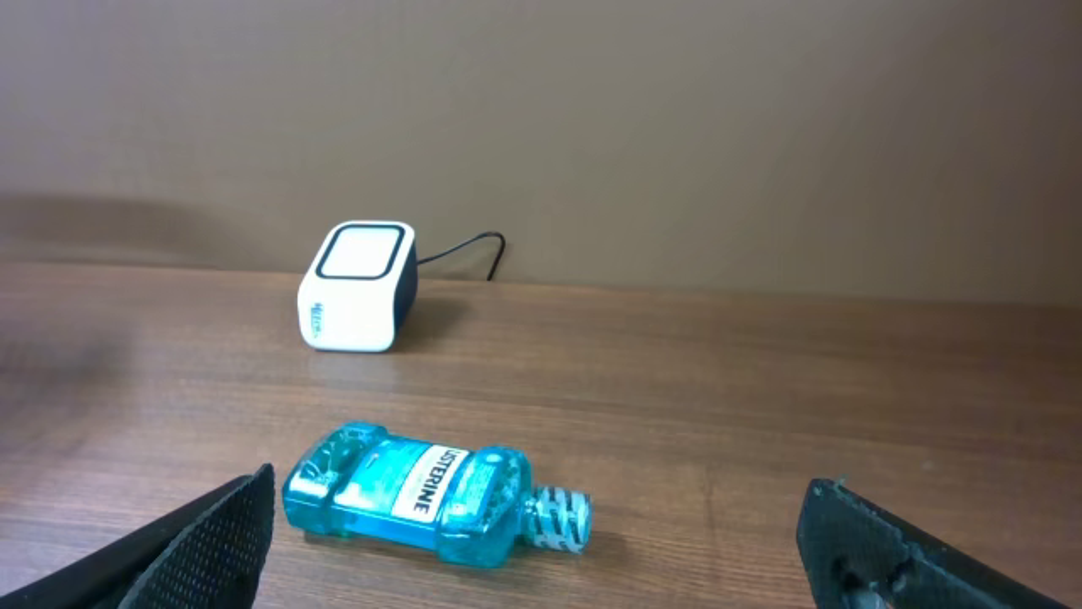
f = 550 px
Looking at the white barcode scanner, how wide is it?
Options: 20.1 cm | 38.3 cm | 10.5 cm

10.5 cm

Does the blue bottle or the white barcode scanner sit farther from the camera?
Options: the white barcode scanner | the blue bottle

the white barcode scanner

